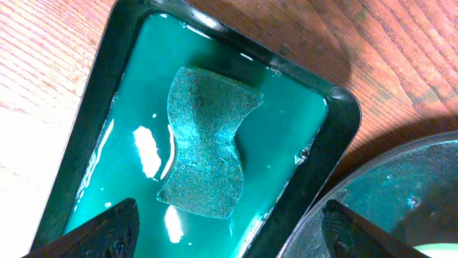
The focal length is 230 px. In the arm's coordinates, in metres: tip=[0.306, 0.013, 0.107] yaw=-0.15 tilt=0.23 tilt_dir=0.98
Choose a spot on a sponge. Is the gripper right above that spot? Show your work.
Sponge: at (207, 140)
Spot straight below the gripper: (217, 142)
Offset right in the picture ≈ -0.008 m
Offset up in the picture ≈ 0.003 m
Picture right, in the arm's axes = (cos(yaw), sin(yaw)) = (cos(-0.15), sin(-0.15)) = (0.989, -0.149)
Picture up, in the arm's axes = (-sin(yaw), cos(yaw)) = (0.149, 0.989)
Move = offset right × picture right + offset up × picture up = -0.008 × (0.989, -0.149) + 0.003 × (0.149, 0.989) = (-0.007, 0.004) m
New position = tip + move = (0.306, 0.013) + (-0.007, 0.004) = (0.299, 0.017) m
Length of the move = √((-0.007)² + 0.004²) = 0.008 m
Lined up (within 0.02 m)? 0.008 < 0.02, so yes
